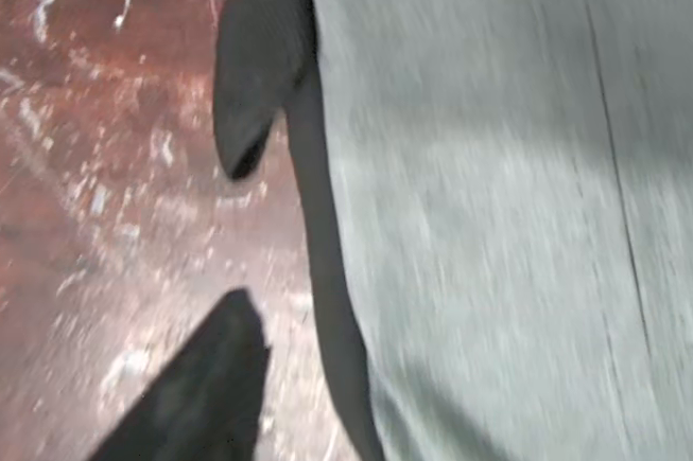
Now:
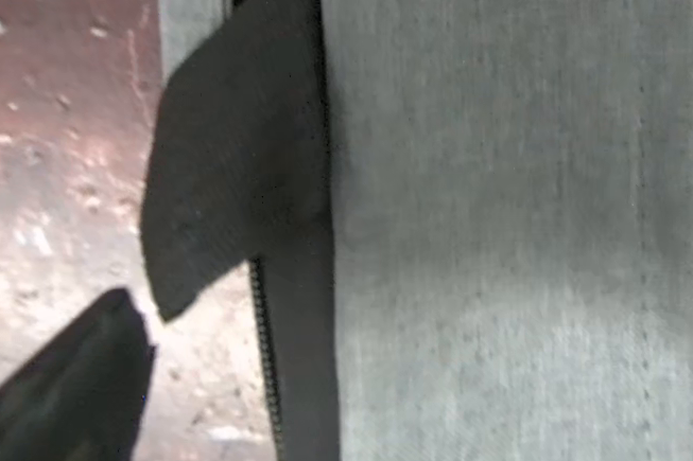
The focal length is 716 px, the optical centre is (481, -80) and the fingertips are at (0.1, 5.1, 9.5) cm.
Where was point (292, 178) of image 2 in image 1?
[286, 49]
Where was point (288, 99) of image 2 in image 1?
out of view
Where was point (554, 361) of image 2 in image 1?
[505, 189]
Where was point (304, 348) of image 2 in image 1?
[312, 178]
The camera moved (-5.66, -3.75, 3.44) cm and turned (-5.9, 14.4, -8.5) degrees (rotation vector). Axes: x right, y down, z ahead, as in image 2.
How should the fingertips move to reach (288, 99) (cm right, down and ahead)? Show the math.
Same point in image 1: out of view, so can't triangulate
Depth by eye ≈ 12.4 cm
Right of the camera ≈ -3.4 cm
Down from the camera ≈ 2.9 cm
From the fingertips = (right, down, depth) - fingertips = (-3.4, 2.9, 12.4) - (0.1, 5.1, 9.5) = (-3.5, -2.2, 2.9) cm
Between the fingers? no
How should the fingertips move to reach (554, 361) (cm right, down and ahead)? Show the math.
Same point in image 1: (505, 189)
Lens distortion: small
With the camera's turn undone = (505, 189) rotated by (5.9, -14.4, 8.5) degrees = (290, 101)
Disparity in x = 290 - 554 = -264 px
Pixels from centre = 290 - 481 = -191 px
Depth = (focal length * move right - pixels from centre * move ahead) / disparity = (716 * (-5.66) - (-191) * 3.44) / (-264) = (-4052.56 - (-657.04)) / (-264) = -3395.52 / (-264) = 12.9 cm
Right of the camera ≈ 1.3 cm
Down from the camera ≈ 7.5 cm
From the fingertips = (right, down, depth) - fingertips = (1.3, 7.5, 12.9) - (0.1, 5.1, 9.5) = (1.2, 2.4, 3.4) cm
Between the fingers? no
